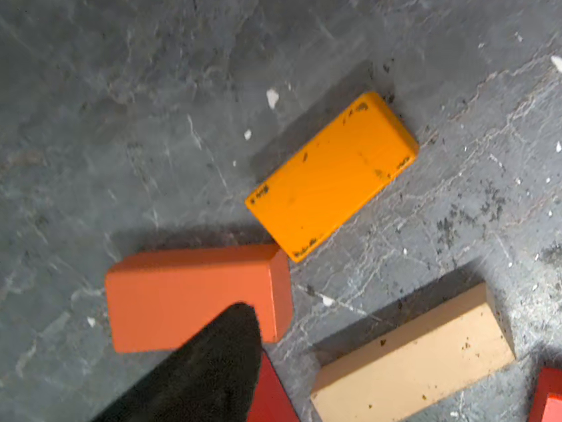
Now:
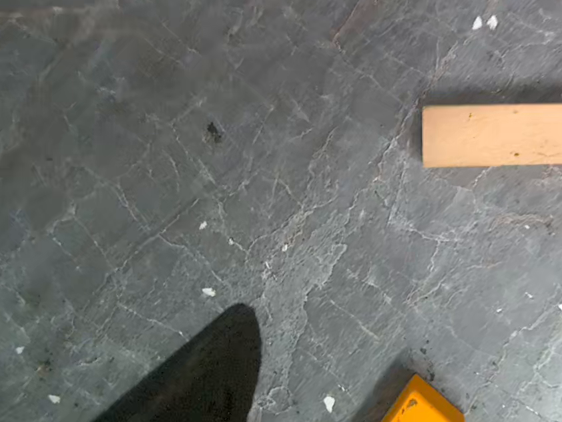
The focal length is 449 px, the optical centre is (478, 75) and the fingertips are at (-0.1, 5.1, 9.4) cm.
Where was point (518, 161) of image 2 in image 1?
out of view
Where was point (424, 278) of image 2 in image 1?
out of view
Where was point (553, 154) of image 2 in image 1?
out of view
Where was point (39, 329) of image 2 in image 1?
out of view
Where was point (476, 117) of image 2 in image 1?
out of view
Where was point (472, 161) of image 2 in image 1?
out of view
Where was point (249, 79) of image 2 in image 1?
out of view
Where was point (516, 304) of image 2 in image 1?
[501, 44]
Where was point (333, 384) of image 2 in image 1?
[279, 79]
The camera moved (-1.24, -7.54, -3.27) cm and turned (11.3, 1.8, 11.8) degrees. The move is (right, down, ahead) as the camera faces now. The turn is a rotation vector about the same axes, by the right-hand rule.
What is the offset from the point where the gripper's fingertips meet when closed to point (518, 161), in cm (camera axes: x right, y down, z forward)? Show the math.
In image 1: out of view, so can't triangulate
Depth: about 19.5 cm
Right of the camera: about 1.7 cm
Down from the camera: about 3.5 cm
From the fingertips = (right, down, depth) - fingertips = (1.7, 3.5, 19.5) - (-0.1, 5.1, 9.4) = (1.8, -1.6, 10.1) cm
Is that point where the fingertips would close? no
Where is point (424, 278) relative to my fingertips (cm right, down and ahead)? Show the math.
In image 1: out of view, so can't triangulate
Depth: about 20.1 cm
Right of the camera: about -2.4 cm
Down from the camera: about 8.5 cm
From the fingertips = (right, down, depth) - fingertips = (-2.4, 8.5, 20.1) - (-0.1, 5.1, 9.4) = (-2.3, 3.4, 10.7) cm
Is that point where the fingertips would close? no
